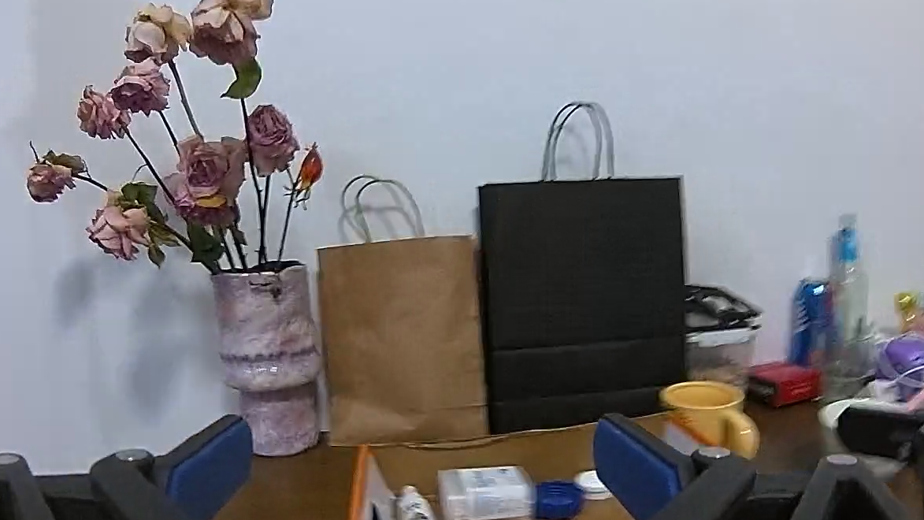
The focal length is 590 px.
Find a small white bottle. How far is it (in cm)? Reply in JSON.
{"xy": [418, 518], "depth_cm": 49.5}
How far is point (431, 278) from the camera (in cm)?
74.1
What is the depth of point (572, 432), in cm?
58.2
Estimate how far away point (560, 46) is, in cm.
76.3
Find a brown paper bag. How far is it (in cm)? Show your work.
Location: (401, 343)
Edge pixels: (320, 314), (477, 303)
Size in the image = sqrt((477 - 320)^2 + (314 - 303)^2) = 157 px
Actual size ≈ 20.7 cm
Distance = focal length * actual size / size in the image = 590 * 20.7 / 157 = 77.8 cm
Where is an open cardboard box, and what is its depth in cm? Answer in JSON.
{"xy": [359, 508], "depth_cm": 44.0}
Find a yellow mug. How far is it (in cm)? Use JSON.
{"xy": [712, 414], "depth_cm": 56.8}
